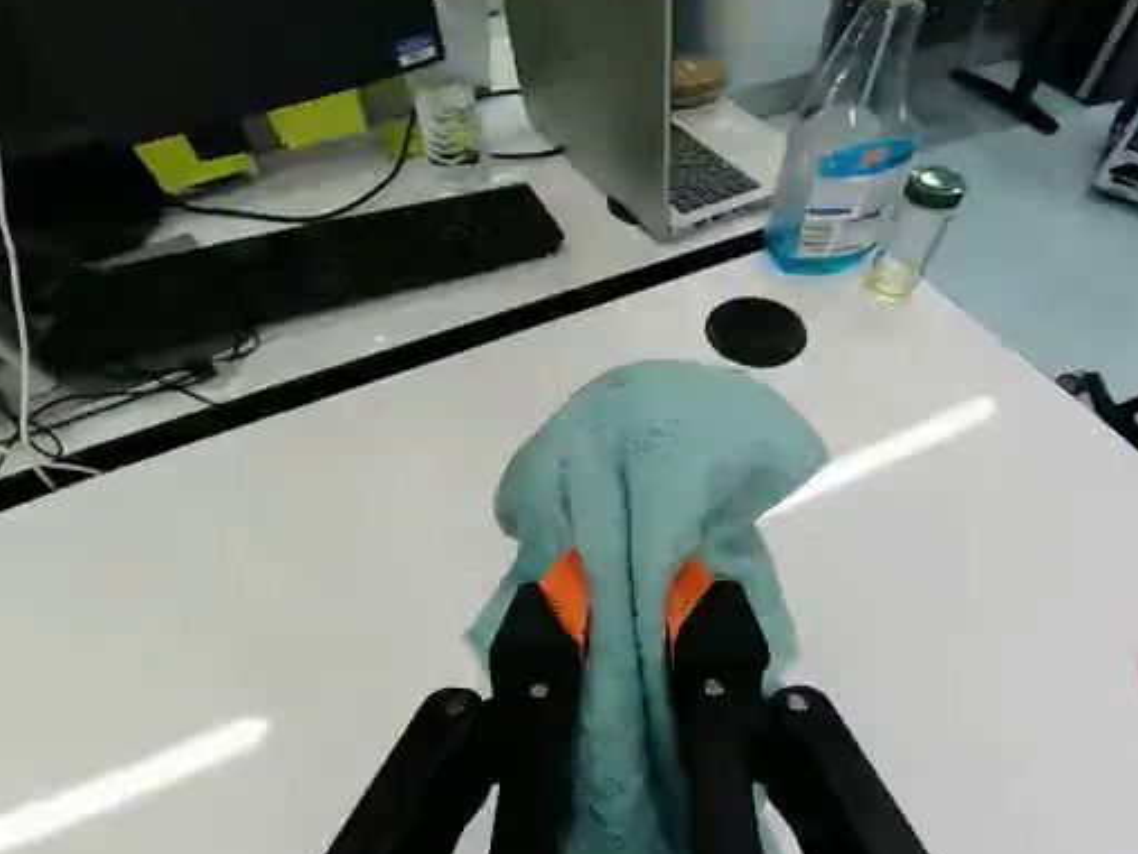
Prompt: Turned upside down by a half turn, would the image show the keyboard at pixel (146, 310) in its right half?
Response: yes

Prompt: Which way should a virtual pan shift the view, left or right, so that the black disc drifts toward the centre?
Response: right

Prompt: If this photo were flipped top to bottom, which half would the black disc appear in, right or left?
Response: right

